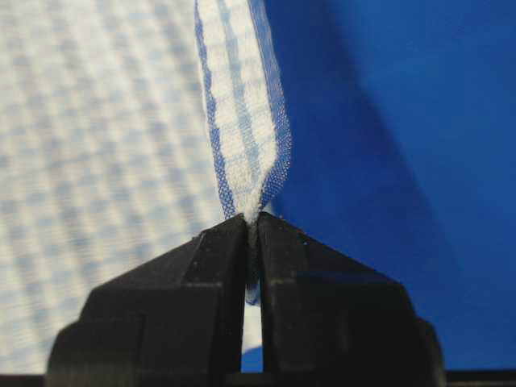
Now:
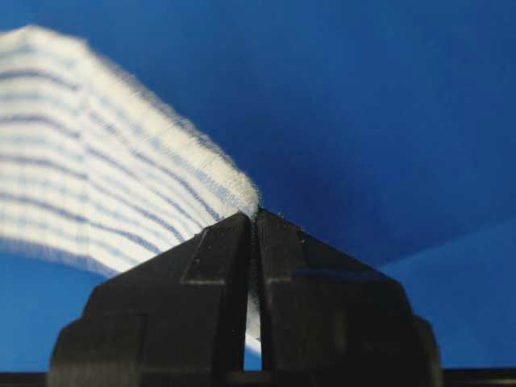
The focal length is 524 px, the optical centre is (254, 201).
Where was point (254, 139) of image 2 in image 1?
out of view
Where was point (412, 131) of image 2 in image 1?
out of view
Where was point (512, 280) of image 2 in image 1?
out of view
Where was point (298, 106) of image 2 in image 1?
out of view
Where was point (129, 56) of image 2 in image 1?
out of view
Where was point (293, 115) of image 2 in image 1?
out of view
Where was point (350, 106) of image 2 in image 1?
out of view
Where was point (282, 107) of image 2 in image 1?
out of view
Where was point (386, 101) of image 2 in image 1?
out of view
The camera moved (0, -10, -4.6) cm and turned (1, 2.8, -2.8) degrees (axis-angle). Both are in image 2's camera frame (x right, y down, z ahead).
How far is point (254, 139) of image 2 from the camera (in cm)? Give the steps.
In image 1: out of view, so can't triangulate
Estimated depth ≈ 34.5 cm
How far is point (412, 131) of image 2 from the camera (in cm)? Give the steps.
In image 1: out of view, so can't triangulate
Estimated depth ≈ 34.0 cm
